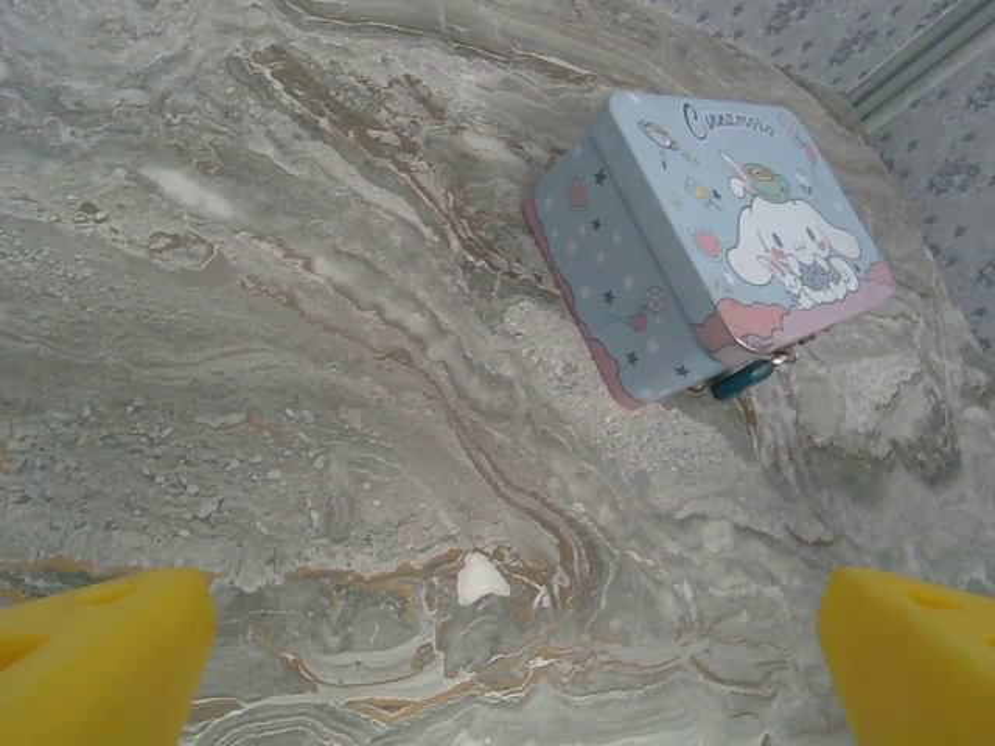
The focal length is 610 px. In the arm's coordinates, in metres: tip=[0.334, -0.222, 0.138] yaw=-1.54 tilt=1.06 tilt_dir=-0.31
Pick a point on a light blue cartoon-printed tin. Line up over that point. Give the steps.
Light blue cartoon-printed tin: pixel (703, 240)
Going straight down, the gripper lands at: (306, 660)
Gap right in the picture ~ 0.116 m
Gap up in the picture ~ 0.159 m
Picture right, in the arm's axes = (cos(yaw), sin(yaw)) = (cos(-1.54), sin(-1.54)) = (0.031, -1.000)
Picture up, in the arm's axes = (-sin(yaw), cos(yaw)) = (1.000, 0.031)
Move = gap right * picture right + gap up * picture up = 0.116 * (0.031, -1.000) + 0.159 * (1.000, 0.031) = (0.163, -0.111) m
Target = tip + move = (0.334, -0.222) + (0.163, -0.111) = (0.497, -0.333) m
Distance to move = sqrt(0.163**2 + (-0.111)**2) = 0.197 m
Lined up to begin with (within 0.02 m)? 0.197 >= 0.02, so no
